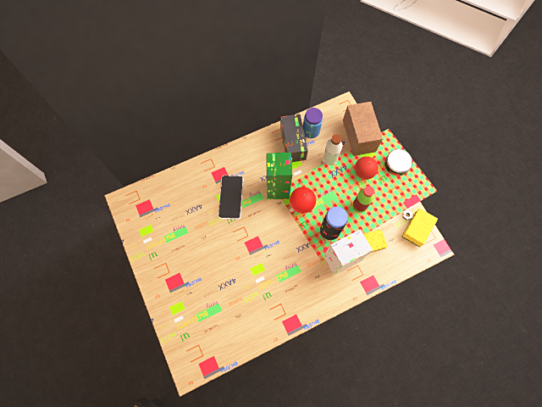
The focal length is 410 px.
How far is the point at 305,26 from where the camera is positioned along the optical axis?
4.659 feet

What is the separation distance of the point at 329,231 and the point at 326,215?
0.209ft

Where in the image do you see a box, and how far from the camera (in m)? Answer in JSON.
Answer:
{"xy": [279, 175], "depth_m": 1.138}

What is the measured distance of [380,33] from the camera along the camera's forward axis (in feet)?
8.019

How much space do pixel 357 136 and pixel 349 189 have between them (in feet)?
0.571

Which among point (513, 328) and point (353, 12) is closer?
point (513, 328)

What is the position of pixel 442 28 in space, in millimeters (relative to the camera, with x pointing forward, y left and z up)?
(2444, -1030, 1050)

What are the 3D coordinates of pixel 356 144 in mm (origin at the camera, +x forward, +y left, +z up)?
(1317, -276, 191)

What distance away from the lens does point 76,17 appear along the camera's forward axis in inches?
39.33

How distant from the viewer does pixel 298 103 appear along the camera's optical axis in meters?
1.879

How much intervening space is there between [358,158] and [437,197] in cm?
92.3

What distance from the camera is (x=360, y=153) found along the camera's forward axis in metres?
1.368

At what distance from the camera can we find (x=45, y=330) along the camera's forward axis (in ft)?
6.134

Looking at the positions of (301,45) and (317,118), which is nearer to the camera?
(317,118)

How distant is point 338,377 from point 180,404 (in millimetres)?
700

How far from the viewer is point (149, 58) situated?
1.225 meters

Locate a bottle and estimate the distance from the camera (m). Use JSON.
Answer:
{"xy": [363, 199], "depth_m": 1.213}

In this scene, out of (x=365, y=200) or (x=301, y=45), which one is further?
(x=301, y=45)

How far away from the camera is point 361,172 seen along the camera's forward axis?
1.297m
